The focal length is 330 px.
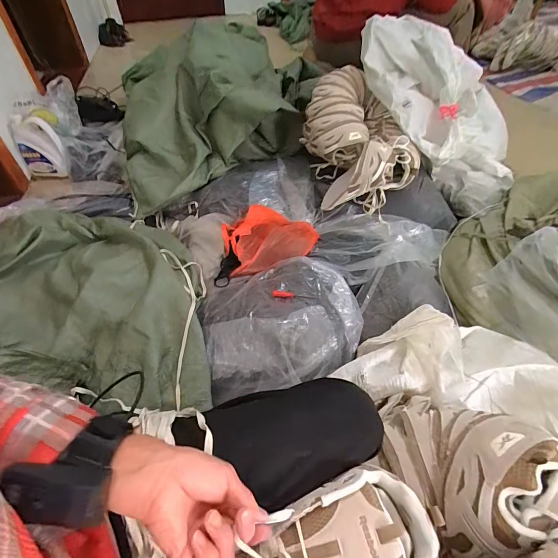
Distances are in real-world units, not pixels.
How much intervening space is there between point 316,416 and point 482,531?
0.20 m

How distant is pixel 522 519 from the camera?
0.35 metres

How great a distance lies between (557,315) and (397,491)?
64.4cm

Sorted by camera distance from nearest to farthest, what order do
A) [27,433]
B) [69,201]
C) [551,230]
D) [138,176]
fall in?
[27,433] < [551,230] < [69,201] < [138,176]

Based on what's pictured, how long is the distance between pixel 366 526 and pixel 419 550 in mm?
69

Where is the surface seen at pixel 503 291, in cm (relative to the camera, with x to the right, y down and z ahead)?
(52.4, 3.0, 81.8)

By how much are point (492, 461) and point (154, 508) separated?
339 mm

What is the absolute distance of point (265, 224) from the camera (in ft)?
3.11

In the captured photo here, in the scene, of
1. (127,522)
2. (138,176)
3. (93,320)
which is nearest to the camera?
(127,522)

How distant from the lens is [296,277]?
802 mm

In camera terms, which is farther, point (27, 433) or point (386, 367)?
point (386, 367)

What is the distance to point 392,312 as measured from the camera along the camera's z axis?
2.693 feet

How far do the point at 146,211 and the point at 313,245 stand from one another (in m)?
0.54

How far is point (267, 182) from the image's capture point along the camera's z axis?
106.3cm

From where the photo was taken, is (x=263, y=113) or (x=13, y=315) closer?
(x=13, y=315)

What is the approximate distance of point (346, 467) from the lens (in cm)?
36.6

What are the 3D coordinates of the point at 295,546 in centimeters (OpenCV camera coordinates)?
(1.5, 25.4, 31.6)

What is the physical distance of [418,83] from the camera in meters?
1.09

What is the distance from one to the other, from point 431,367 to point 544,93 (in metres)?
1.99

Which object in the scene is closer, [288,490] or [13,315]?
[288,490]

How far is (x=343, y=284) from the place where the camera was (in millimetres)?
819

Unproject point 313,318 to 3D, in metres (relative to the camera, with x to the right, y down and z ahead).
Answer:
(0.075, 0.088, 0.739)

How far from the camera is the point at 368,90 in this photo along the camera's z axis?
105.8 cm
